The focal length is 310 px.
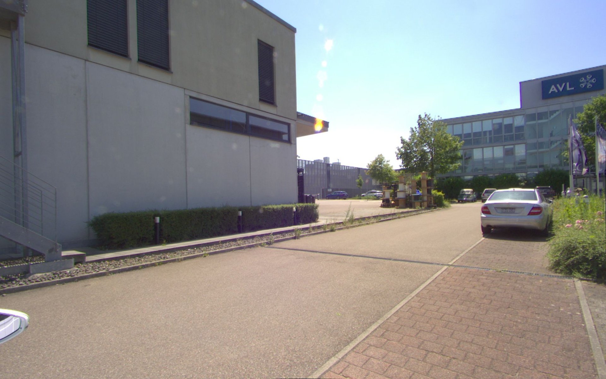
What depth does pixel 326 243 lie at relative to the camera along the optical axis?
9.49 metres

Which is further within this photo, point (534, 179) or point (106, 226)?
point (534, 179)

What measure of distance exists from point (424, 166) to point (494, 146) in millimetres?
12224

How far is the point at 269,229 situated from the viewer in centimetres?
1189

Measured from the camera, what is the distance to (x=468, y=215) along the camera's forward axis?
18.4 meters

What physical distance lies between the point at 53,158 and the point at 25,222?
195cm

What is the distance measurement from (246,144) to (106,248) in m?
6.44

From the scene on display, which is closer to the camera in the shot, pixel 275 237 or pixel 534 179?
pixel 275 237

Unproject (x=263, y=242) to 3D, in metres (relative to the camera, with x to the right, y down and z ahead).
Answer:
(-1.23, 1.39, 9.46)

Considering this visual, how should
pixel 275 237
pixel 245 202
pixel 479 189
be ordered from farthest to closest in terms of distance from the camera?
pixel 479 189 → pixel 245 202 → pixel 275 237

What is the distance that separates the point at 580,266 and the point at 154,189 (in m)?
10.4

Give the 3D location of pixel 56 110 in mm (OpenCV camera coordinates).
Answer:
(-6203, -2038, 7781)

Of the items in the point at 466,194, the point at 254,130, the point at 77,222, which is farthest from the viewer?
the point at 466,194

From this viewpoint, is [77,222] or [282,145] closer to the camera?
[77,222]

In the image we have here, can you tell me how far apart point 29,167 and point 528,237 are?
13.3 m

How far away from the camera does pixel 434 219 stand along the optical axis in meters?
16.7

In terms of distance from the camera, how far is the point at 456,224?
14.0 m

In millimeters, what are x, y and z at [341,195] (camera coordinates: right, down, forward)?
(6750, 122, 54442)

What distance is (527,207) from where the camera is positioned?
9.01m

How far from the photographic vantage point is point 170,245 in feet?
26.9

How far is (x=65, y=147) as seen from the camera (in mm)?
7921

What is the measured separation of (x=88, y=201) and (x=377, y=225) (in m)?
11.5

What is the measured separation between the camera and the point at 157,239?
28.1 ft
